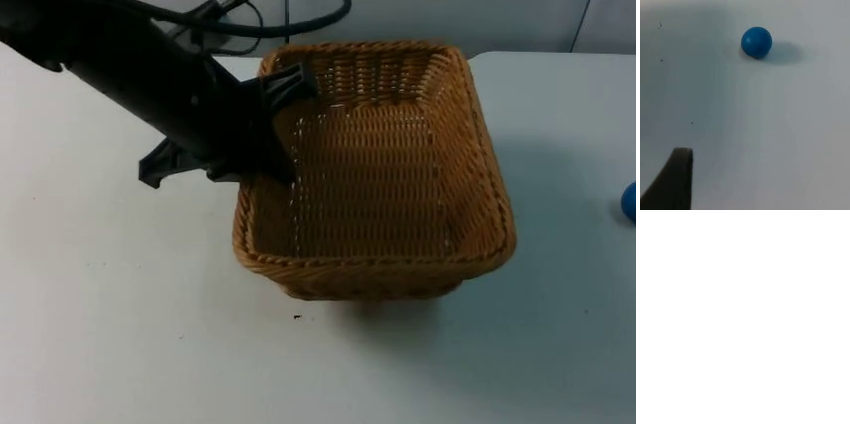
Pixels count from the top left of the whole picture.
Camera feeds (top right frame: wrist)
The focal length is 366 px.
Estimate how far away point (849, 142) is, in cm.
41.9
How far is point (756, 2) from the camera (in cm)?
58.9
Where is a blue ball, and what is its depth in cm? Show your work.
Location: (757, 41)
Edge pixels: (756, 26), (756, 59)
Span in pixels = 59 - 26 = 33 px
Actual span ≈ 4.4 cm
Distance from the camera = focal length × actual span / span in pixels = 366 × 4.4 / 33 = 48.8 cm
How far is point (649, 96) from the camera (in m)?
0.485
